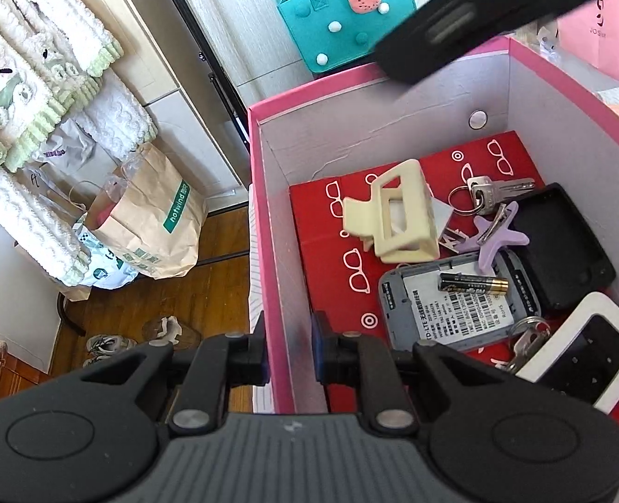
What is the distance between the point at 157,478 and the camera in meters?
0.044

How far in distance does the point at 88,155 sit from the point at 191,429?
132.4cm

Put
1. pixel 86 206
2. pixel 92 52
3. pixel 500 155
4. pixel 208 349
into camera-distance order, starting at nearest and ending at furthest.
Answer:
pixel 208 349, pixel 500 155, pixel 92 52, pixel 86 206

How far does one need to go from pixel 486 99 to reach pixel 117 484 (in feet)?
1.018

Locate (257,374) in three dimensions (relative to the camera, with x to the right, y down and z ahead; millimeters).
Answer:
(-15, 37, 98)

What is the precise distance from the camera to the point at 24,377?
24.92 inches

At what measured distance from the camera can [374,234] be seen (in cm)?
21.0

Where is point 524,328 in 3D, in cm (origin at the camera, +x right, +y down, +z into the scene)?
(12.8, 4.7, 17.3)

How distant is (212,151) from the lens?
1.190 metres

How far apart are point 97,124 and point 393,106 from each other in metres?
0.985

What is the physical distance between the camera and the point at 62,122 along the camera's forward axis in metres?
0.626

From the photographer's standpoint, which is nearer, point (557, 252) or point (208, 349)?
point (208, 349)

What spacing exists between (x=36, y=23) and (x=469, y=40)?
38.82 inches

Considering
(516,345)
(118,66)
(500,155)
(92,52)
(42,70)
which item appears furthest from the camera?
(118,66)

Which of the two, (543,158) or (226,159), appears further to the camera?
(226,159)

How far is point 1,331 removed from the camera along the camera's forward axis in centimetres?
87.1

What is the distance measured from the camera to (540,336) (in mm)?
167

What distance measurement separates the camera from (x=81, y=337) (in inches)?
47.91

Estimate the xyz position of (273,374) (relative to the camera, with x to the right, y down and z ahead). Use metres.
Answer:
(-0.011, 0.040, 0.108)

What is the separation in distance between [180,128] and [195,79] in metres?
0.182

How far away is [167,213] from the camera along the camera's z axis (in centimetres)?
96.2

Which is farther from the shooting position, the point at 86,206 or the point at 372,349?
the point at 86,206

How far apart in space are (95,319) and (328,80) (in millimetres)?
1457
